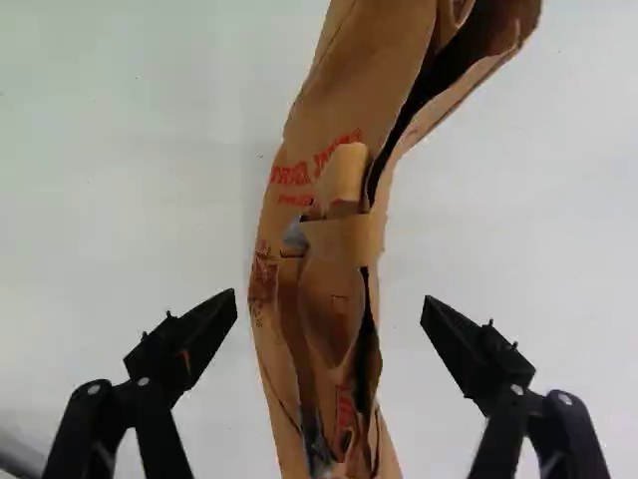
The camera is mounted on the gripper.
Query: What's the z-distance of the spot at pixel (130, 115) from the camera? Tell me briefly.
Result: Close to 33.3 cm.
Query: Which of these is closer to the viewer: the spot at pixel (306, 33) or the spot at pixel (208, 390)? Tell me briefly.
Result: Should be the spot at pixel (306, 33).
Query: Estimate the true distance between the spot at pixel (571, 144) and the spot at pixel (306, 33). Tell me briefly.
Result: approx 56.6 cm
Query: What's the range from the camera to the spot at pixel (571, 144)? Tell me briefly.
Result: About 48.2 cm from the camera.
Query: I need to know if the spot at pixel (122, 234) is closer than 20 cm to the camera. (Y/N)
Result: N
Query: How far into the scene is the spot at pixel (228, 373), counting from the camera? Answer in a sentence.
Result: Its depth is about 41.7 cm.
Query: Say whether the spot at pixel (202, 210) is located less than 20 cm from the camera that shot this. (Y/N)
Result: N
